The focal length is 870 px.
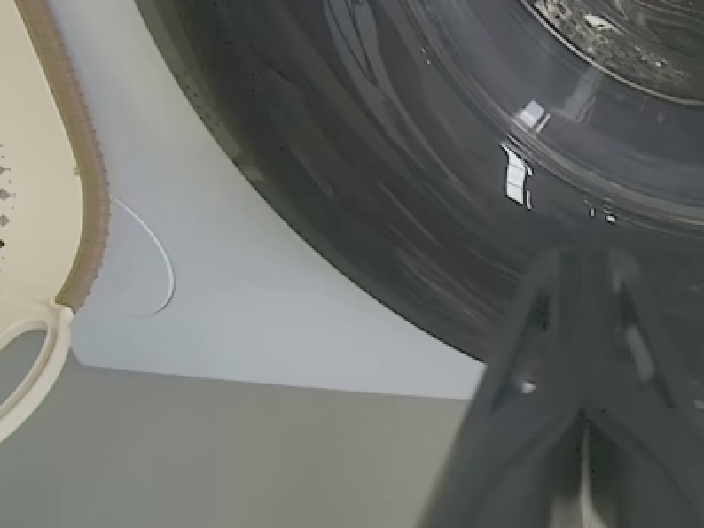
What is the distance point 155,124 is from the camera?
0.464 meters

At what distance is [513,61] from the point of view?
0.372 metres

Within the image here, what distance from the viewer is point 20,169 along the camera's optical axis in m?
0.473

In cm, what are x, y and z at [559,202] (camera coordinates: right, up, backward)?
(8.9, 2.5, -37.7)

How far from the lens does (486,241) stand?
389mm

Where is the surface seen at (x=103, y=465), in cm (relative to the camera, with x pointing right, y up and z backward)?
(-16.3, -13.5, -70.0)

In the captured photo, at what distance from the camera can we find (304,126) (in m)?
0.377

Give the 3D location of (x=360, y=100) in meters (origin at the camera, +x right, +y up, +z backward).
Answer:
(0.003, 0.067, -0.370)

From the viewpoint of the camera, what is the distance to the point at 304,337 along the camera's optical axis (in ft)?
1.752

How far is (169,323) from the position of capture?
0.568 metres

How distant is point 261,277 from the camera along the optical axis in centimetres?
51.2

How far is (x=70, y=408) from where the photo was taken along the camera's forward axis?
66.4 cm
